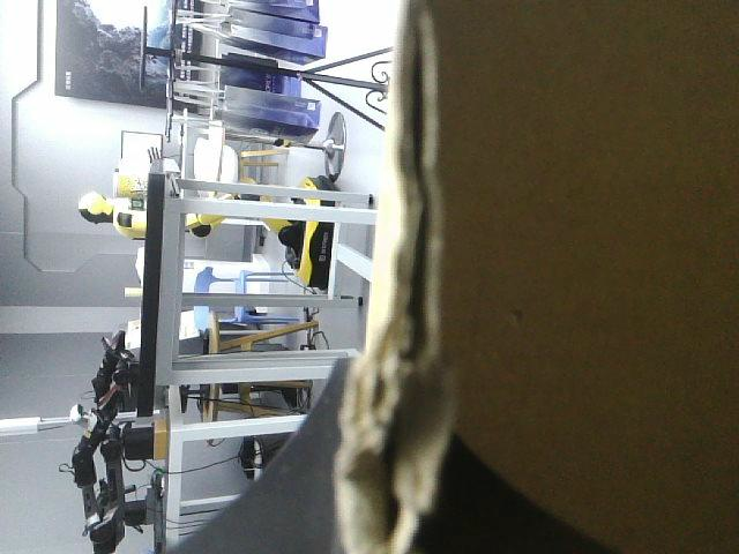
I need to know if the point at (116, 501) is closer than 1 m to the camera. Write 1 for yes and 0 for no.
0
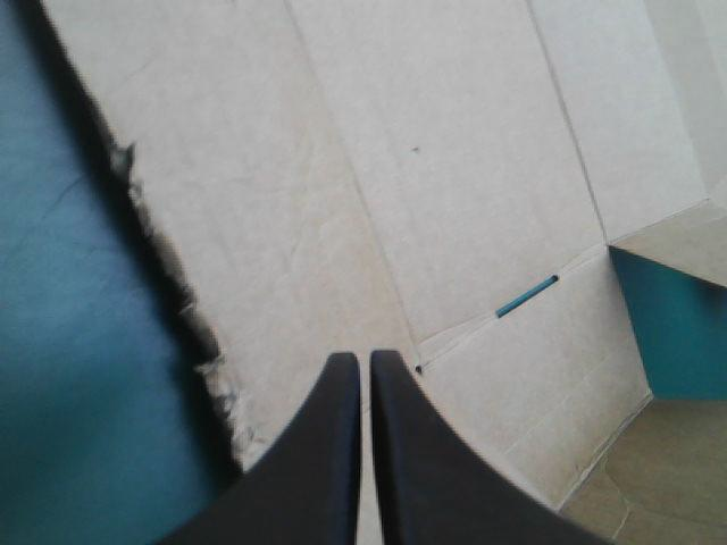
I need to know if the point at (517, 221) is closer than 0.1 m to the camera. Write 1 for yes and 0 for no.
0
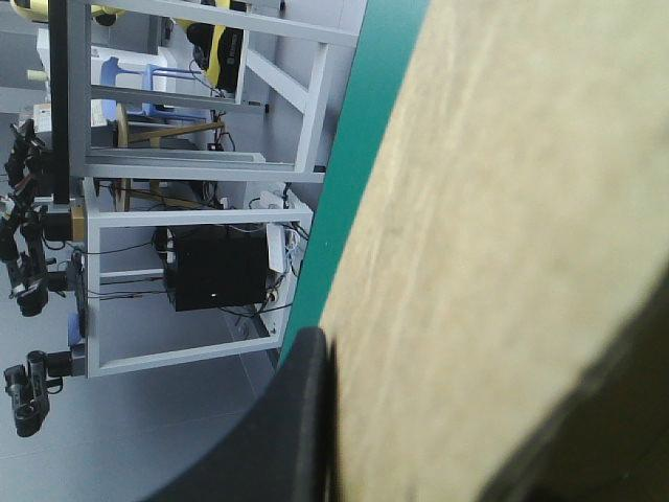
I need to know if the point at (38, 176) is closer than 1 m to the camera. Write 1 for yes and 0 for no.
0
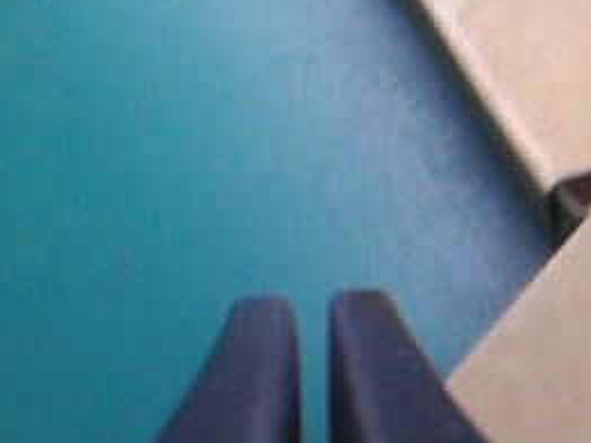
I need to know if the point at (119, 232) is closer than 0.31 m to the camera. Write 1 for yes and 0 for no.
0
